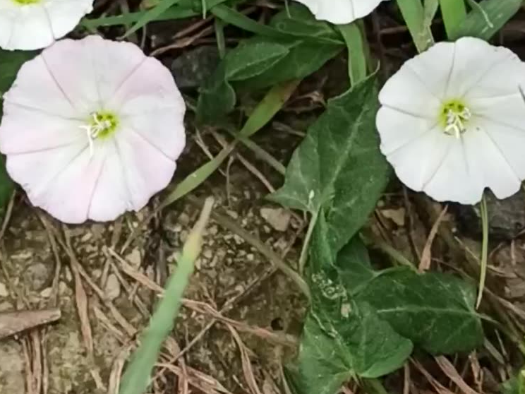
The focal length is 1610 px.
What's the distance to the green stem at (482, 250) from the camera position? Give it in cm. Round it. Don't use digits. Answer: twenty-three centimetres
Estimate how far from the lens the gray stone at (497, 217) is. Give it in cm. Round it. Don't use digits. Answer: twenty-three centimetres
